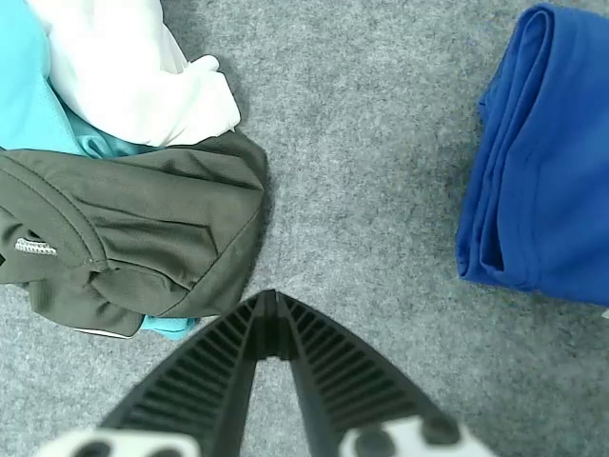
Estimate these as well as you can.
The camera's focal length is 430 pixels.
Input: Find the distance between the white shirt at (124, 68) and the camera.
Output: Around 227 millimeters
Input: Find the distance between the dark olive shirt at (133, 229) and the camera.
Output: Around 221 millimeters
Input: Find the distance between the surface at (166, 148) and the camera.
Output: Around 239 millimeters
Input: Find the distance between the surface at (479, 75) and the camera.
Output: Around 248 millimeters
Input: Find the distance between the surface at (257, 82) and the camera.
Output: Around 264 millimeters
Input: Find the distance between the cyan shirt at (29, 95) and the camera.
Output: Around 216 millimeters
